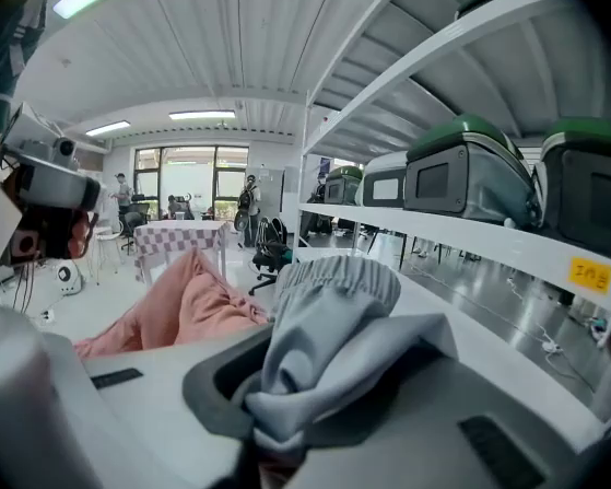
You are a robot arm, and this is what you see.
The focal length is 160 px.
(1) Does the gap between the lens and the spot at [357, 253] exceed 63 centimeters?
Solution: Yep.
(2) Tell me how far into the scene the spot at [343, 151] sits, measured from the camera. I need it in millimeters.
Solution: 1073 millimeters.
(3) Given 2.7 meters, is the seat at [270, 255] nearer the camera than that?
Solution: Yep.
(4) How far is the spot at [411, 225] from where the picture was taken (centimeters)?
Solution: 32 centimeters.
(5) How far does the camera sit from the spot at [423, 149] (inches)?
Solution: 14 inches.
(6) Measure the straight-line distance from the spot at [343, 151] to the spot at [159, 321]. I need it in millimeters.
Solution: 1319 millimeters.
